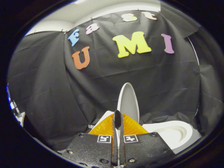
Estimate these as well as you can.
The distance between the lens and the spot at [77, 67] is one hundred eight centimetres.
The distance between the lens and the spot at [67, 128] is ninety-four centimetres.
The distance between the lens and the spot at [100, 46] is ninety centimetres.
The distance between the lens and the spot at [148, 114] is ninety-seven centimetres.
